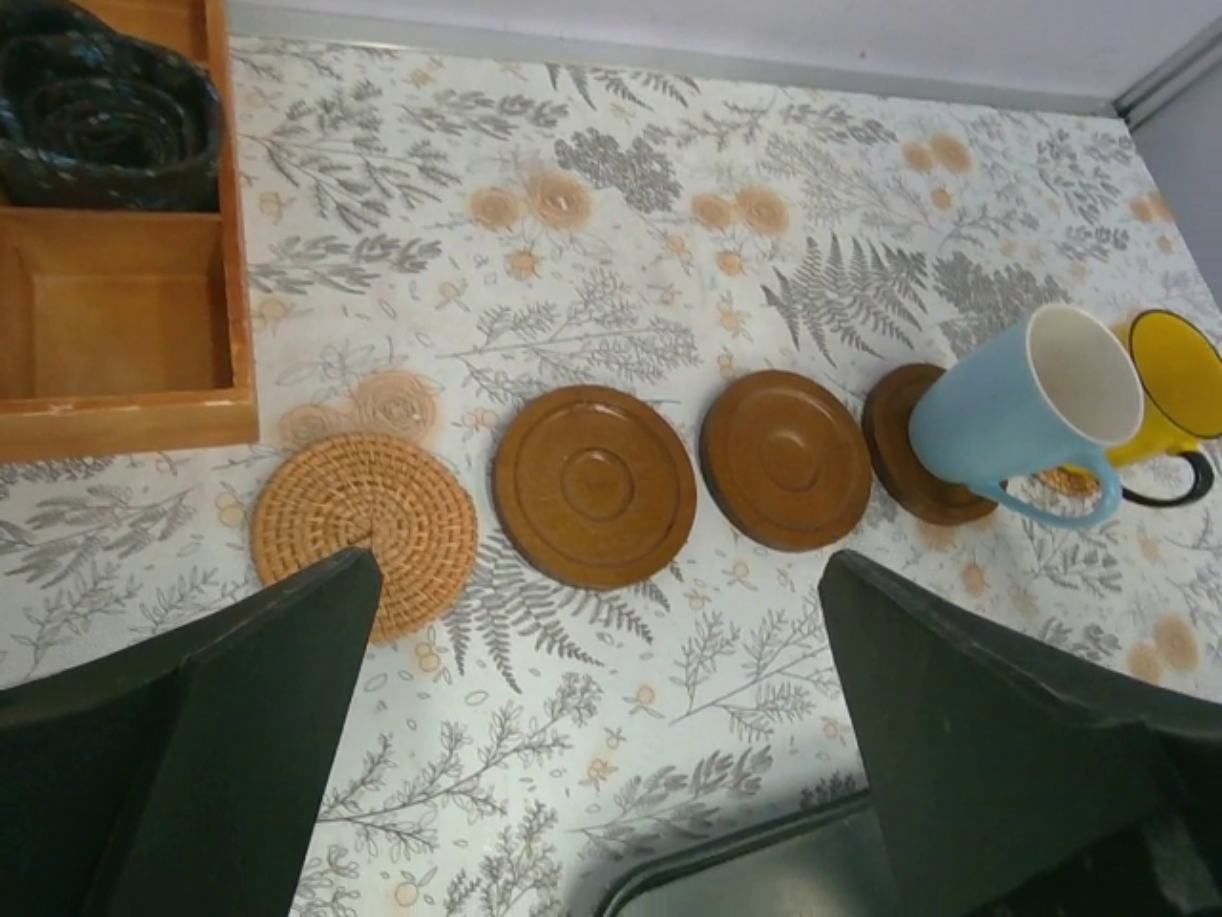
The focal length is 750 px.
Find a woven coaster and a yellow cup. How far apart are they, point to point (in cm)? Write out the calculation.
Woven coaster: at (375, 491), depth ≈ 34.8 cm
Yellow cup: at (1177, 362), depth ≈ 47.5 cm
Gap in the image plane ≈ 48.2 cm
Depth gap = 47.5 - 34.8 = 12.7 cm
Total distance = sqrt(gap in the image plane^2 + depth gap^2) = sqrt(48.2^2 + 12.7^2) = 49.8 cm
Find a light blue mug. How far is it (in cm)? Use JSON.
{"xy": [982, 421], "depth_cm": 41.2}
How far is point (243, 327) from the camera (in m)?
0.309
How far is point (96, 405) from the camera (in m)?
0.280
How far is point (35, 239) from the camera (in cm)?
30.9
